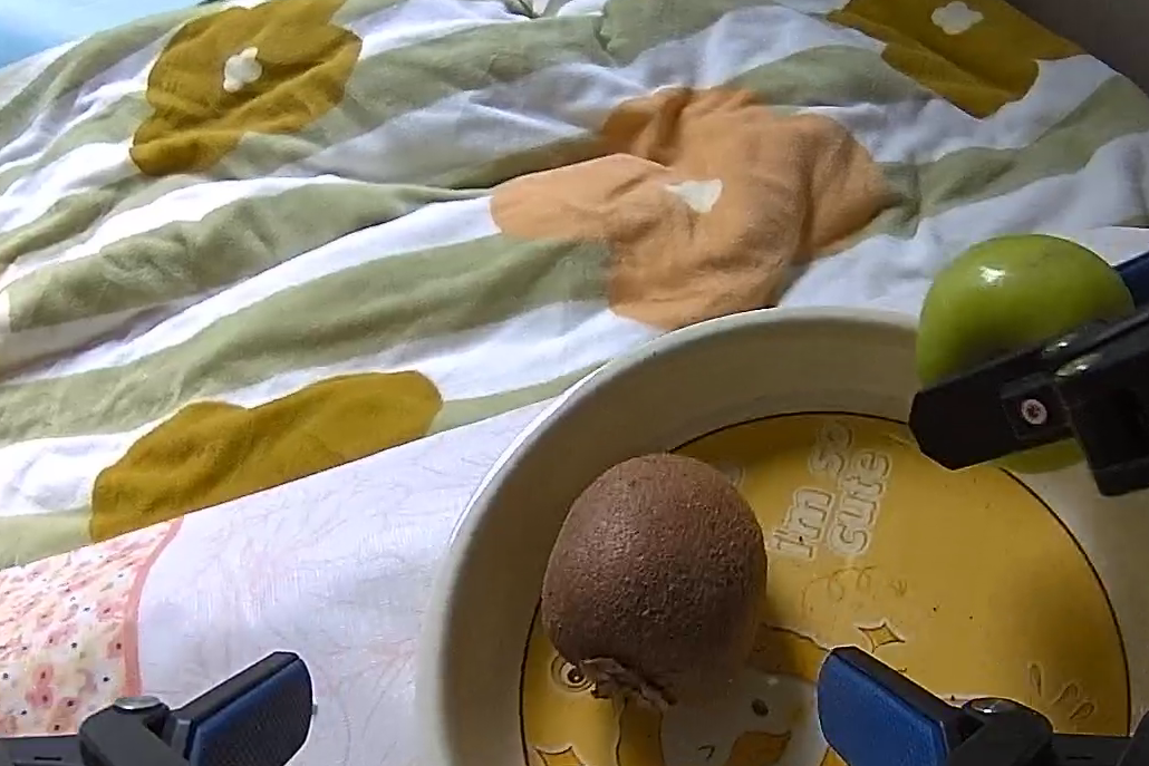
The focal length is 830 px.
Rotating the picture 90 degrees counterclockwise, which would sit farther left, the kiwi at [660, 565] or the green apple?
The green apple.
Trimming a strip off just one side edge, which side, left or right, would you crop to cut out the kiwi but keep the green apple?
Left.
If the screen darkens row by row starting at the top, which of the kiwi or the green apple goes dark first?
The green apple.
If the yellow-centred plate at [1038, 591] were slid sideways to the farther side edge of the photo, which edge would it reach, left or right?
Left.
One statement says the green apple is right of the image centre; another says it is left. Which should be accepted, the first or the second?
The first.
